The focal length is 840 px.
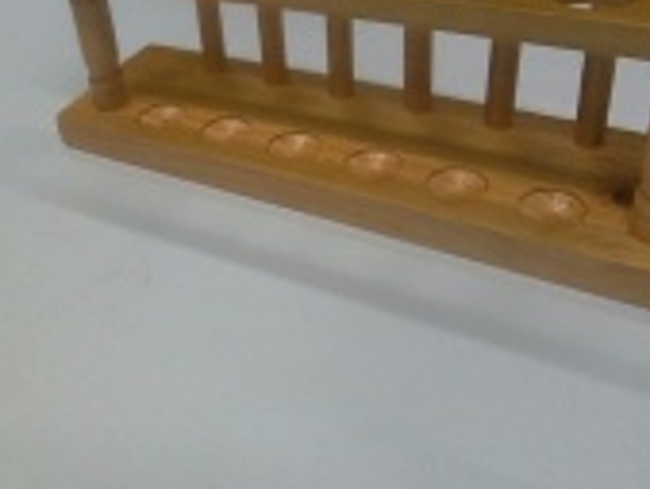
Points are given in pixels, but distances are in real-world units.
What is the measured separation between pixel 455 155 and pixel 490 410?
0.097 metres

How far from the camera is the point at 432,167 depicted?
290 mm

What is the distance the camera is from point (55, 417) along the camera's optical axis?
0.233 metres

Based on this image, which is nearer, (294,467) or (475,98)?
(294,467)

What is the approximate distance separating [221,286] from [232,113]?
3.29 inches

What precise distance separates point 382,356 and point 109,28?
0.540 ft

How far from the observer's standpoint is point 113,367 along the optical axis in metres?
0.246

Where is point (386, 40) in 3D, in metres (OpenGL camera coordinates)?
(0.027, 0.094, -0.390)

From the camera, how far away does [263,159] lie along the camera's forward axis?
0.983ft

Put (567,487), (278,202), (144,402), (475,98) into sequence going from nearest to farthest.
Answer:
(567,487), (144,402), (278,202), (475,98)

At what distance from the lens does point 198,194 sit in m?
0.310

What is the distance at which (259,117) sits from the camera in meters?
0.321

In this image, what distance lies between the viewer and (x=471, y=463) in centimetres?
21.8

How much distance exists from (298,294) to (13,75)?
0.216 m

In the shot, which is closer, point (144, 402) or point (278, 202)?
point (144, 402)

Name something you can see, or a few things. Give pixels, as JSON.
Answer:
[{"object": "empty wooden rack", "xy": [463, 94]}]

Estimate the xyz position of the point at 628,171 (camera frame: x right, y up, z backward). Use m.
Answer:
(0.095, 0.023, -0.282)

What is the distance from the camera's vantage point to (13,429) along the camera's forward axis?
230 millimetres
